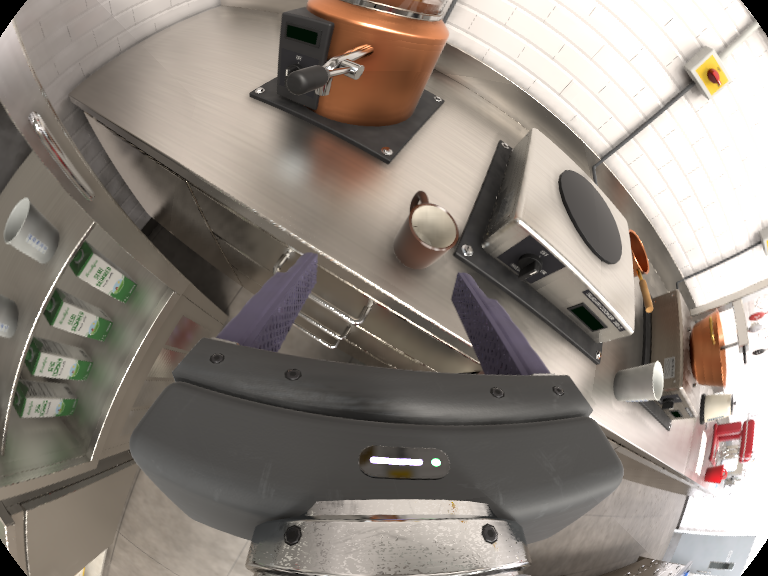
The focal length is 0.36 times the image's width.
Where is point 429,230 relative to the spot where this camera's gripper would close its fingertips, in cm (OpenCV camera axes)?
(6.3, -7.3, 17.6)

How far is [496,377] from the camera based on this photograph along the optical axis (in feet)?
0.260

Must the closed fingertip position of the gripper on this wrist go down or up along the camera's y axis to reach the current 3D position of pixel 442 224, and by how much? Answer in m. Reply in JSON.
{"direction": "up", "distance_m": 0.077}

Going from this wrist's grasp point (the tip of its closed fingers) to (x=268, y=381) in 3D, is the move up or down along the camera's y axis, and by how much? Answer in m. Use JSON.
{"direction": "down", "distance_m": 0.033}

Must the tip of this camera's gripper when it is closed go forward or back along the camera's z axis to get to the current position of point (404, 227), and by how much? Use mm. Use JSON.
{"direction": "forward", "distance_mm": 126}

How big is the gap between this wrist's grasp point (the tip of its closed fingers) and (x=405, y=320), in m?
0.267

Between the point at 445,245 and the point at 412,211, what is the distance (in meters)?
0.067

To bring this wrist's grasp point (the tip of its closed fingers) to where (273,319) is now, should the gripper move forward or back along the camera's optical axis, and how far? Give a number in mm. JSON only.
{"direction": "back", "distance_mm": 92}

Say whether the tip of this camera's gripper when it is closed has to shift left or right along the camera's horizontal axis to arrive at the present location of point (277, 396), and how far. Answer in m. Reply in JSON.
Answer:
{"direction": "left", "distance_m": 0.028}

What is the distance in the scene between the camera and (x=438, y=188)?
0.447 m

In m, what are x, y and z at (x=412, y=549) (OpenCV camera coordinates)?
(0.004, 0.037, 0.027)

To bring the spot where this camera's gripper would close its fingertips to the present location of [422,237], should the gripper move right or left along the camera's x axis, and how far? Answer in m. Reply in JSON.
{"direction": "right", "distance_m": 0.054}

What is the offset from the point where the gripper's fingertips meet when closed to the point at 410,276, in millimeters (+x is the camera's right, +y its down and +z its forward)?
(34, -7, 169)

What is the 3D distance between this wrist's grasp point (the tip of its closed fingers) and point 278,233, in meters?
0.224

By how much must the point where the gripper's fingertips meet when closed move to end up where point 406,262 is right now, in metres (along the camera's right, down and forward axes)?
(0.028, -0.026, 0.159)

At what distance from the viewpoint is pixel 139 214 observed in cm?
92.8

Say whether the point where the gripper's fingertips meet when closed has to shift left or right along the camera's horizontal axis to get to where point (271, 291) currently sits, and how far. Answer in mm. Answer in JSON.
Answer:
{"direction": "left", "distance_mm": 60}

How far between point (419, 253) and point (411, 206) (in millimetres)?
90

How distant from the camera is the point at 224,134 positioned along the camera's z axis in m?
0.365

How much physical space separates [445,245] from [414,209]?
6.6 cm
